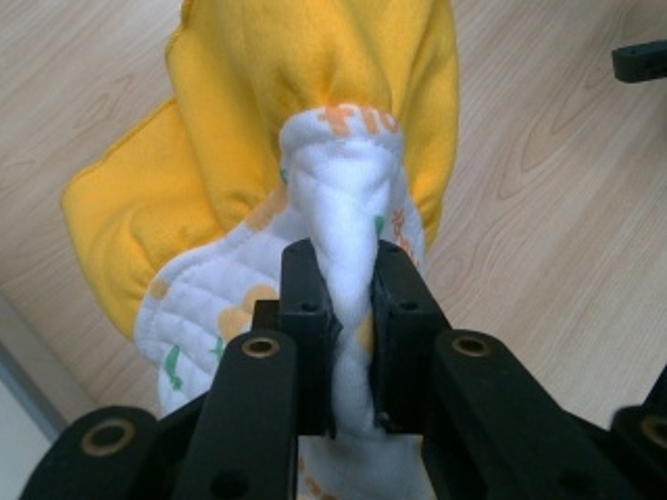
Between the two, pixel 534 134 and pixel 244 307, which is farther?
pixel 534 134

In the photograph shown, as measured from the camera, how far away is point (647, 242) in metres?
0.310

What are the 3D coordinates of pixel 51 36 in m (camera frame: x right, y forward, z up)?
(-0.229, 0.346, 0.174)

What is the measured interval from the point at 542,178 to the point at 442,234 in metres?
0.083

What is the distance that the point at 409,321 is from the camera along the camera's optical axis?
7.6 centimetres

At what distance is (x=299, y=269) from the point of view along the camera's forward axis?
0.088 m

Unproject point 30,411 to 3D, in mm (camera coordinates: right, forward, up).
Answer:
(-126, 176, -67)

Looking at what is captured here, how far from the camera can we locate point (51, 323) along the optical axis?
274mm

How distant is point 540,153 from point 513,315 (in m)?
0.119

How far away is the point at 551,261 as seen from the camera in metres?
0.303

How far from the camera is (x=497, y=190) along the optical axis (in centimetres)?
31.7

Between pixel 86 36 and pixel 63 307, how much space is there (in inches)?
8.76

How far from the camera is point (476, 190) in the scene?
12.46 inches

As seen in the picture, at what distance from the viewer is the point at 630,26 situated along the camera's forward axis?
0.366m

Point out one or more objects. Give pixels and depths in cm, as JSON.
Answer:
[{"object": "cloth", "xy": [342, 223], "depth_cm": 8.6}]

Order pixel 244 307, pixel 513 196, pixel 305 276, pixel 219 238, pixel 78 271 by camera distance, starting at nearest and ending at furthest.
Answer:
1. pixel 305 276
2. pixel 244 307
3. pixel 219 238
4. pixel 78 271
5. pixel 513 196

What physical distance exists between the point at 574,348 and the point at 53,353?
1.052ft

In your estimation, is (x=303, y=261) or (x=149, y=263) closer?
(x=303, y=261)
